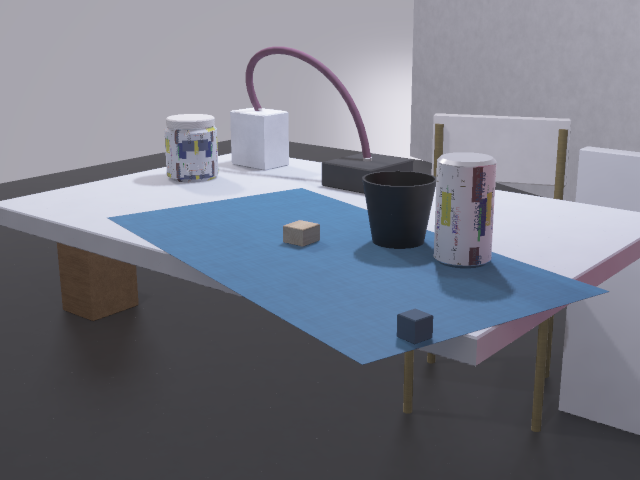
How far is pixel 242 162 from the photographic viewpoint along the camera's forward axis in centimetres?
154.1

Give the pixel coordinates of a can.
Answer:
[464,209]

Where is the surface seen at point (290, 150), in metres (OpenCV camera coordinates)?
(-0.231, -0.700, 6.825)

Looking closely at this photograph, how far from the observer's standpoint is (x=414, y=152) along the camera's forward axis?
6.515 m

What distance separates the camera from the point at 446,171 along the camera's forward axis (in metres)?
0.962

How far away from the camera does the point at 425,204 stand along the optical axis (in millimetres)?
1046

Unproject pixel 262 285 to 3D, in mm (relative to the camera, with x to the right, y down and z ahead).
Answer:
(-61, 49, 932)

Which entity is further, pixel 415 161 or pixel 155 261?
pixel 415 161

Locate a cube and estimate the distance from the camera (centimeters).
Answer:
(414, 326), 77.2 centimeters

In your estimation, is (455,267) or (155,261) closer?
(455,267)

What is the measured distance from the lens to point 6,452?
2422mm

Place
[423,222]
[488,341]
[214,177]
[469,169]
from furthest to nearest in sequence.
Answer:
[214,177]
[423,222]
[469,169]
[488,341]

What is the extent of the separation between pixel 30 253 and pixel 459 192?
3.617 metres

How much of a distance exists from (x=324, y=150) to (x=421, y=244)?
5791 mm

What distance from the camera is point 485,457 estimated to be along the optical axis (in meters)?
2.389

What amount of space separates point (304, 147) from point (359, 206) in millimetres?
5729

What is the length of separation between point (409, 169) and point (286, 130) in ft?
0.837

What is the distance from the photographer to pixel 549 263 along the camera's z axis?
100.3cm

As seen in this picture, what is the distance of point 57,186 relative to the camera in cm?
562.9
